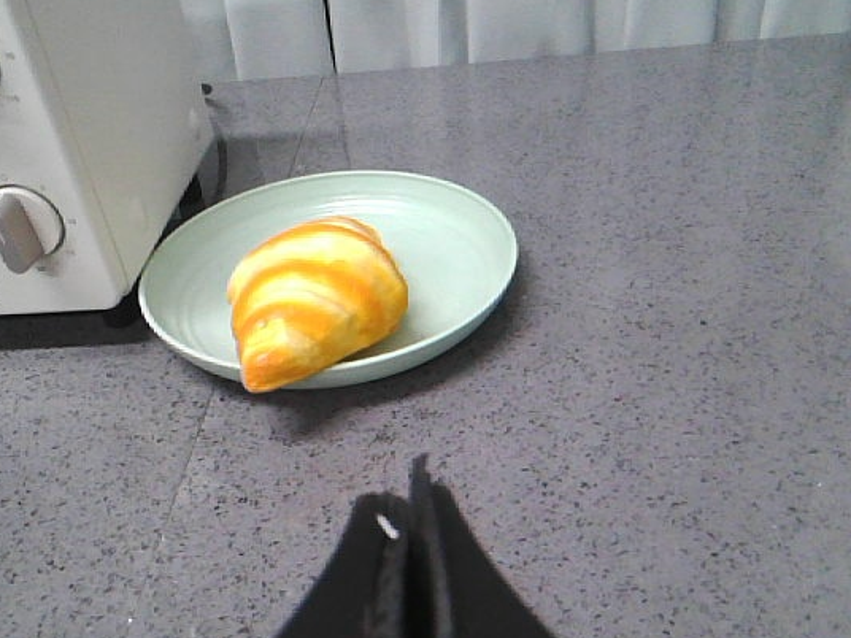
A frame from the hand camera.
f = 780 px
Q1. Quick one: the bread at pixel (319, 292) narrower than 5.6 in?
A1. Yes.

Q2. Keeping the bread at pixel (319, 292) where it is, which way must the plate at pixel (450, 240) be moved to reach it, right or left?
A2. left

